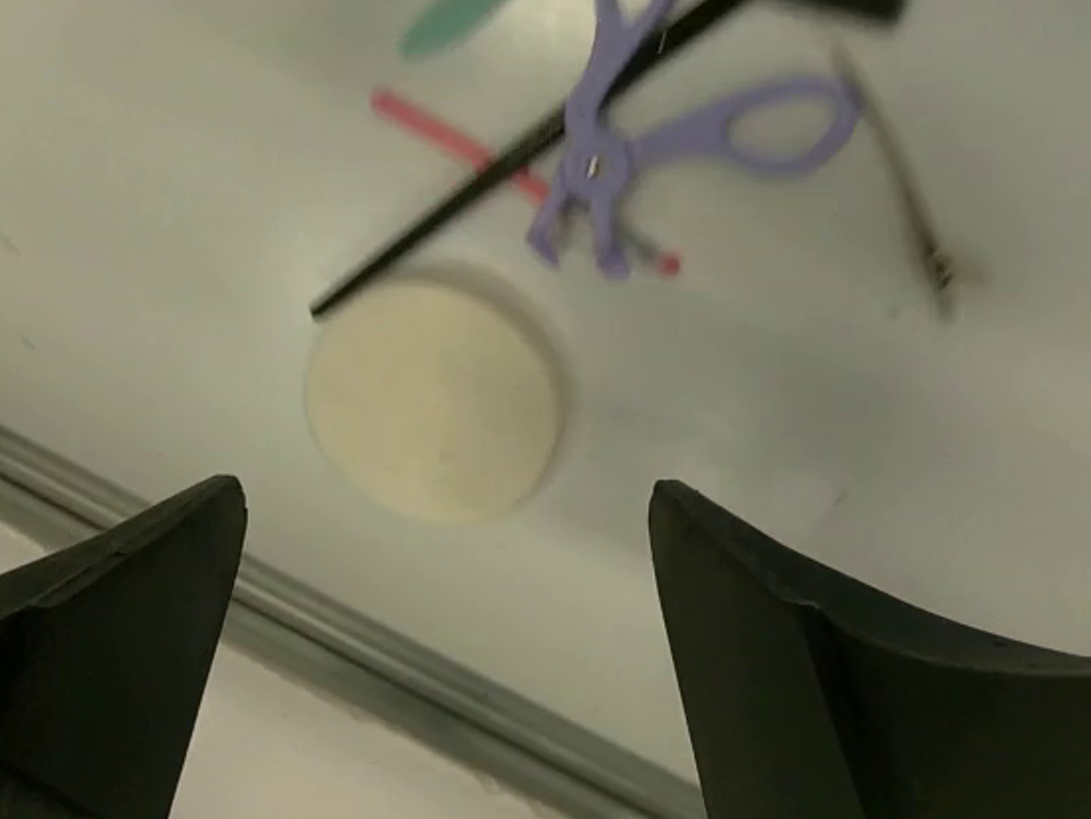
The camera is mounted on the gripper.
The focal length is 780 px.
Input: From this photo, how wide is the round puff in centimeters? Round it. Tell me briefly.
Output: My estimate is 9 cm.
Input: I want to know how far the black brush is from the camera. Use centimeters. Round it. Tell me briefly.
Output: Somewhere near 24 cm.
